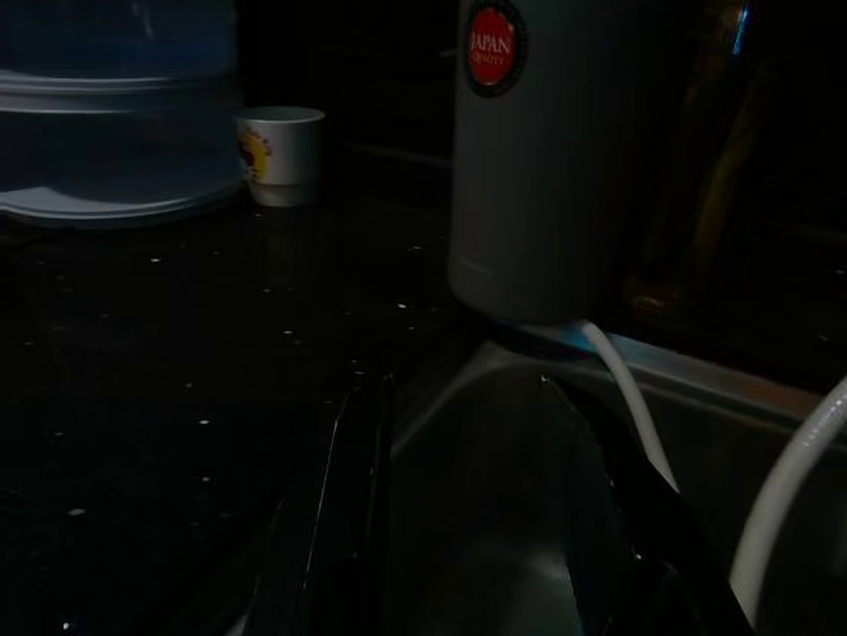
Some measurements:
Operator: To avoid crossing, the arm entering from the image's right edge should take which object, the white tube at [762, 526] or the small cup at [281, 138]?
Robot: the white tube
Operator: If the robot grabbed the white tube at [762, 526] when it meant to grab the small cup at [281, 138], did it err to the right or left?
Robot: right
